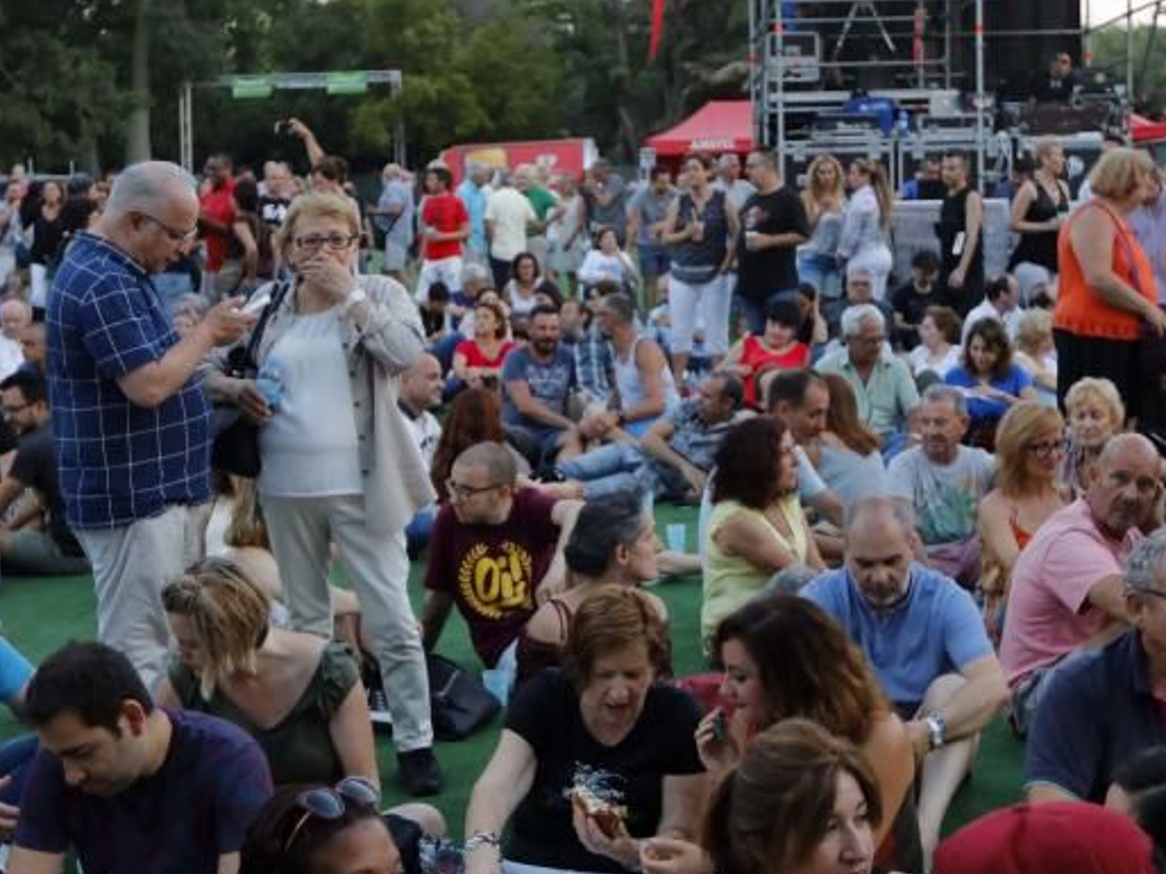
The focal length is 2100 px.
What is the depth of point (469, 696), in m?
7.30
